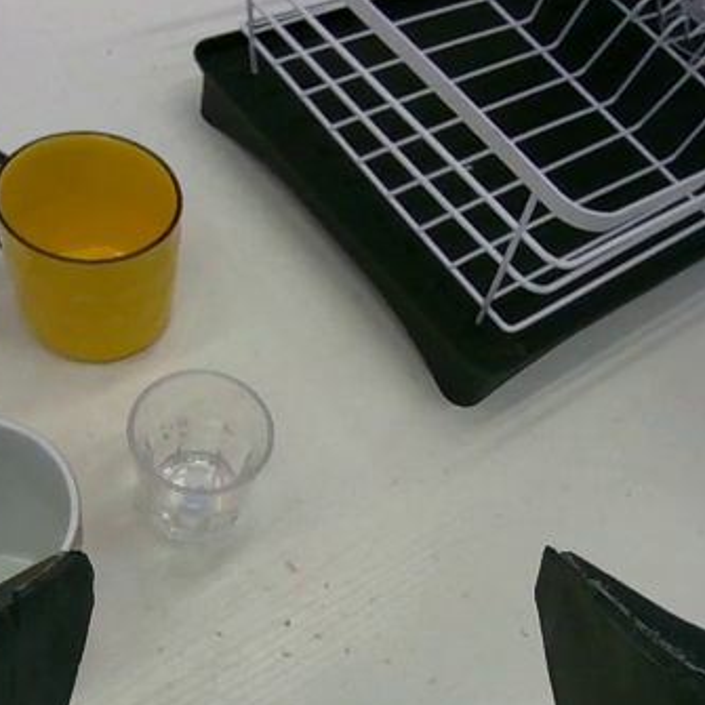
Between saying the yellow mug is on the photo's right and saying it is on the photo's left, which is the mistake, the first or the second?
The first

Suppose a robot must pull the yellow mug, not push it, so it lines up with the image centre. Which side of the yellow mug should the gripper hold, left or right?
Right

